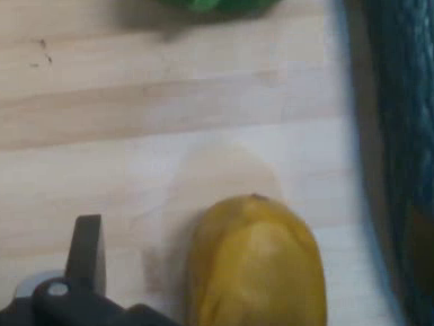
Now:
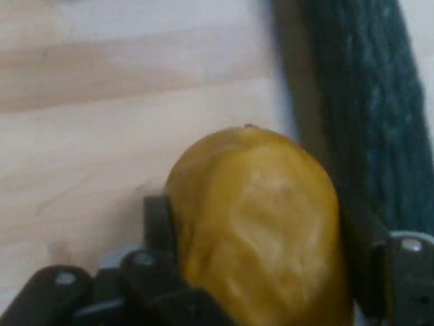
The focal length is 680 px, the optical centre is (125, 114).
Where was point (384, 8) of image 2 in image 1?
out of view
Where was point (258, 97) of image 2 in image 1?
[328, 135]
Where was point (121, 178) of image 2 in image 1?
[202, 201]
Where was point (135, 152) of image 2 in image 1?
[215, 179]
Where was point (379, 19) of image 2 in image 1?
out of view
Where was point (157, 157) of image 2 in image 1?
[233, 184]
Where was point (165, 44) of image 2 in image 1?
[247, 84]
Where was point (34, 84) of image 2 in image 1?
[134, 116]
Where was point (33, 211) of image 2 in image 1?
[129, 223]
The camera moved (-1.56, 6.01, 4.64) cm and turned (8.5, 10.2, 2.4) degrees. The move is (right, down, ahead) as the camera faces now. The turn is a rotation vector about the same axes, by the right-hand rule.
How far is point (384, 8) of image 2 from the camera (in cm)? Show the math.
Same point in image 1: out of view, so can't triangulate
Estimated depth ≈ 24.4 cm
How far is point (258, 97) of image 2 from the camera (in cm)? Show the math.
Same point in image 1: (328, 135)
Lens distortion: small
Without the rotation = (328, 135) rotated by (-8.5, -10.2, -2.4) degrees = (206, 229)
Shift in y = 229 - 97 = 132 px
Pixels from centre = 229 - 114 = 115 px
Depth = (focal length · move down - pixels from centre · move ahead) / shift = (680 · 6.01 - 115 · 4.64) / 132 = (4086.8 - 533.6) / 132 = 3553.2 / 132 = 26.9 cm
